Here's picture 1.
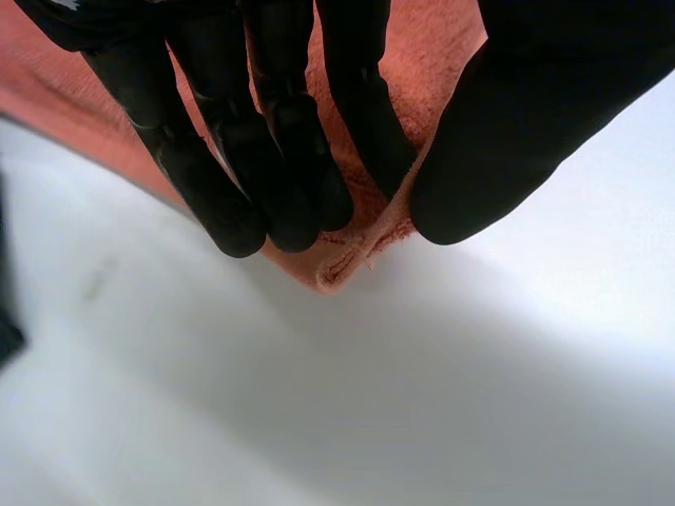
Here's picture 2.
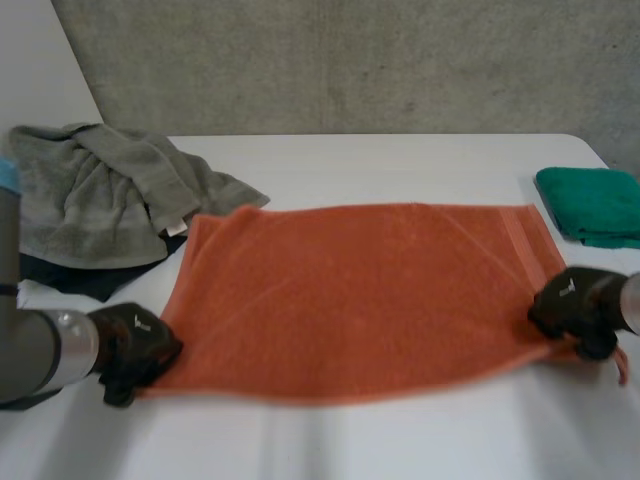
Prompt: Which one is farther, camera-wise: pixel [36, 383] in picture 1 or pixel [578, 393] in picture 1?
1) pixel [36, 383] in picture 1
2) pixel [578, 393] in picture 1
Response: 1)

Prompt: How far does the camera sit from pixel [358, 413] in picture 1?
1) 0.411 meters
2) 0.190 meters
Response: 2)

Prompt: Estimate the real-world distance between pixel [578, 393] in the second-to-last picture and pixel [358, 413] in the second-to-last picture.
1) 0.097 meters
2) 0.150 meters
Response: 1)

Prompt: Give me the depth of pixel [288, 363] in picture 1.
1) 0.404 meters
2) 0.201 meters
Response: 2)

